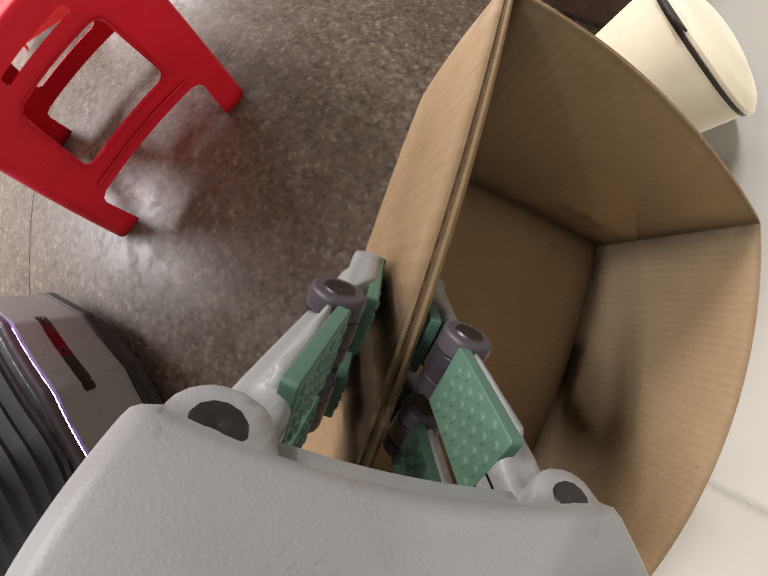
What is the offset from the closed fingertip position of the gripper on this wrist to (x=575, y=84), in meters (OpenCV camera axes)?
(0.117, -0.140, 0.016)

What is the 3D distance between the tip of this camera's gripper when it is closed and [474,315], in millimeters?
239

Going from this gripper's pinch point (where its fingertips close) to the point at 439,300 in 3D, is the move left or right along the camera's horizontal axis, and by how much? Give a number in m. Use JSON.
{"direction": "right", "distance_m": 0.021}

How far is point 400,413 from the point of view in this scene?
0.10 metres

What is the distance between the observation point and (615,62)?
0.11 metres

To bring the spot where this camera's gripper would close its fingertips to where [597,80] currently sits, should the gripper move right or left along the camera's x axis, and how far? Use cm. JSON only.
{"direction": "right", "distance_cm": 12.5}

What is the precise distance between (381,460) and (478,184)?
1.085 feet

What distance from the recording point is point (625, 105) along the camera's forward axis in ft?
0.45

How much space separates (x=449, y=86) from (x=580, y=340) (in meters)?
0.35

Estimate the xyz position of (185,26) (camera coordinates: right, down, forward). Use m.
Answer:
(-0.256, -0.337, 0.265)

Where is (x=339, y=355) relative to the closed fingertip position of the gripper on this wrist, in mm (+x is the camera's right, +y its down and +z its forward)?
(-10, 1, -40)

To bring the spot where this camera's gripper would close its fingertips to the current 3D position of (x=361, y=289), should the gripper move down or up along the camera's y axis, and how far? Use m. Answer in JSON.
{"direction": "up", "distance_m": 0.017}

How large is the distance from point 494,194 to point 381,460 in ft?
1.08

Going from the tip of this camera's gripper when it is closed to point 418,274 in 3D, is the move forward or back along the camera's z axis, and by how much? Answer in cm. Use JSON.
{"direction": "back", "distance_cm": 3.3}

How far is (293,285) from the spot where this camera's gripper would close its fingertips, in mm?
373

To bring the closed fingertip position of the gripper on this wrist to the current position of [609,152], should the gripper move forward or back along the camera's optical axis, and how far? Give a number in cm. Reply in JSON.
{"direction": "forward", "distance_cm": 6.0}

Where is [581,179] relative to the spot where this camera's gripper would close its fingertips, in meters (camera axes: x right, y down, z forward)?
(0.179, -0.115, 0.115)

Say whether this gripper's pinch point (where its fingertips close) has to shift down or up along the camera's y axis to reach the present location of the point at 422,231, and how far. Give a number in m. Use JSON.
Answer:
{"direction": "up", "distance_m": 0.036}

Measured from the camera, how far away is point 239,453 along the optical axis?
30mm

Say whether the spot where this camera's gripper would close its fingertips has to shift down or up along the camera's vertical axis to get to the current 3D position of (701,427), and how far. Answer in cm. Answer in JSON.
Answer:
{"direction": "down", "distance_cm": 9.6}
